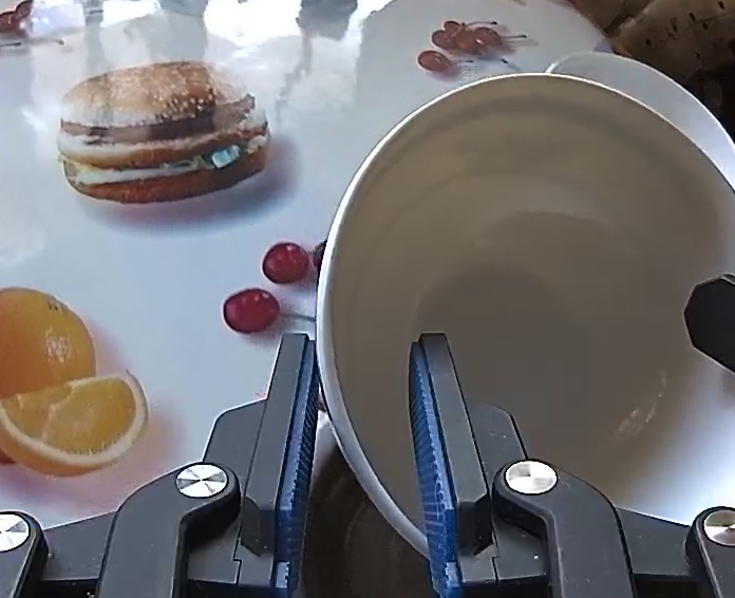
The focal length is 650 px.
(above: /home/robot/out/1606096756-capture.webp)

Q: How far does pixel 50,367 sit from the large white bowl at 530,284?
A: approximately 6.2 inches
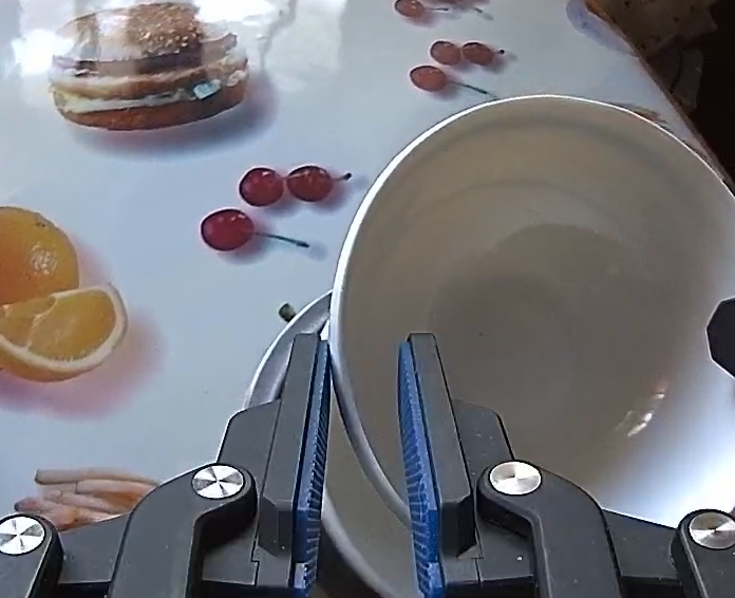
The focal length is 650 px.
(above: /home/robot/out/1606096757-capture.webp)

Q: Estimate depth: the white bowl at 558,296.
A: approximately 6.5 inches
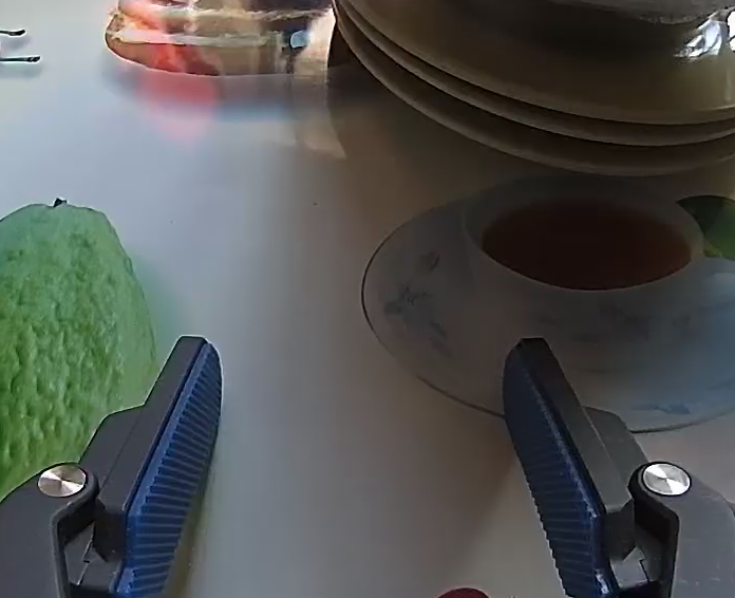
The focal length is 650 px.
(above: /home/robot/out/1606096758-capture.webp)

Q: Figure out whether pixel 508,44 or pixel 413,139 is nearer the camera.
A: pixel 508,44
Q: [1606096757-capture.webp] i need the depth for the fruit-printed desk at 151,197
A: approximately 9.5 inches
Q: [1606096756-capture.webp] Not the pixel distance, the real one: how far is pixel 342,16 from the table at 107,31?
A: approximately 5.2 inches
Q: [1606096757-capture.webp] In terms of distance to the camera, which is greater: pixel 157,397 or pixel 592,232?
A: pixel 157,397
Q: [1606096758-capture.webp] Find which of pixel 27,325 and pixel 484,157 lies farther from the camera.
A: pixel 484,157
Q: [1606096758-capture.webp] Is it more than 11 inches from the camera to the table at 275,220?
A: no
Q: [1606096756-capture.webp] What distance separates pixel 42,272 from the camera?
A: approximately 8.7 inches
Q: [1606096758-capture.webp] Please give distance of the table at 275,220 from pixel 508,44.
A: approximately 2.7 inches
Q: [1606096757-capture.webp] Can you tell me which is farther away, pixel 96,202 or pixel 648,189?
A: pixel 96,202
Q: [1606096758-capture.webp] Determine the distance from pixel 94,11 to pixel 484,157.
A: approximately 5.6 inches
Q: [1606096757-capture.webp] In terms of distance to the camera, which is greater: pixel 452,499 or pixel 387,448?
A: pixel 387,448
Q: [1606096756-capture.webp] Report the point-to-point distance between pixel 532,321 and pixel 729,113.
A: approximately 40.1 inches
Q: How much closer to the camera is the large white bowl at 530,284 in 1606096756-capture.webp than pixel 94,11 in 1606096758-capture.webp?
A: 1.3 inches
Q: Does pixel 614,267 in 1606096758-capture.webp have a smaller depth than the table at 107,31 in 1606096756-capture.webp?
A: yes
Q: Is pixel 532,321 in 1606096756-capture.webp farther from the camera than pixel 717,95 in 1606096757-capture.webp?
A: no
